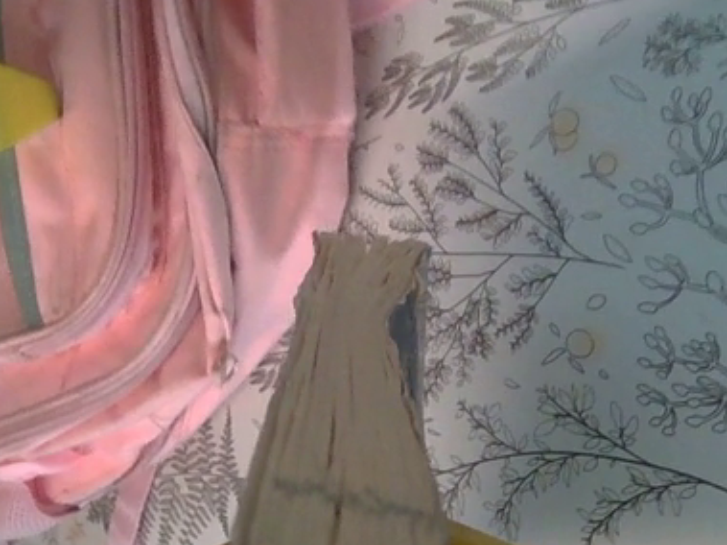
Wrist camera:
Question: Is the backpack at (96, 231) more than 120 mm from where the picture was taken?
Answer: yes

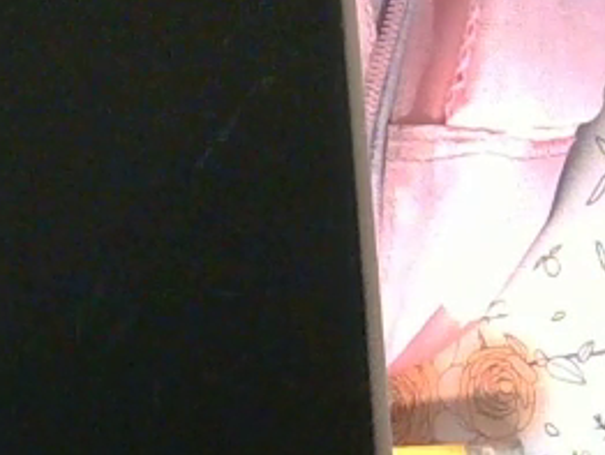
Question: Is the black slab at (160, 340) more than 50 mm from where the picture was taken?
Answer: yes

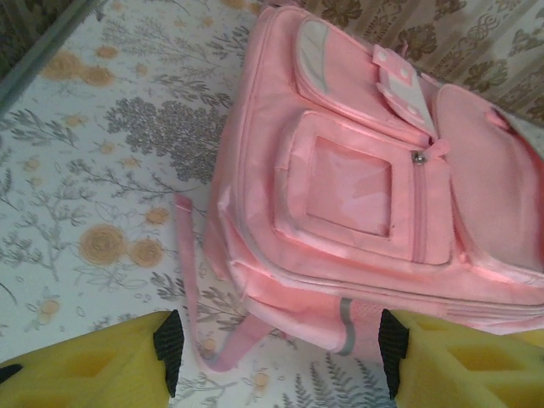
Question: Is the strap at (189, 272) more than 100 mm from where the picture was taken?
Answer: yes

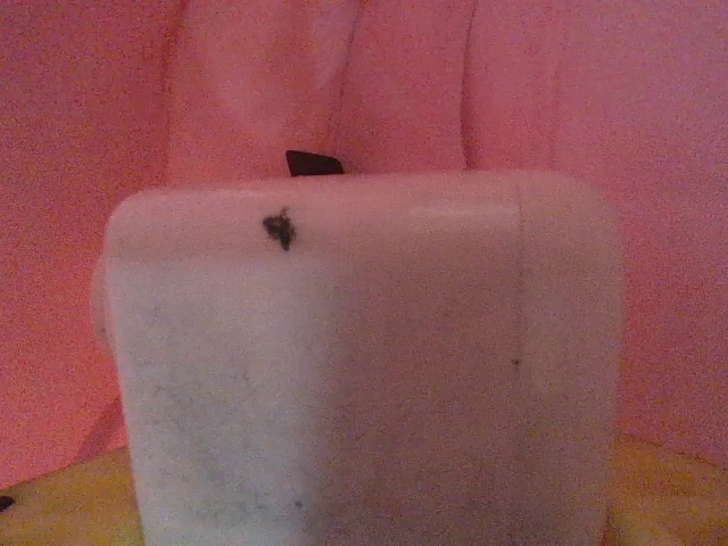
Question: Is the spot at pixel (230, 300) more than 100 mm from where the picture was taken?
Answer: no

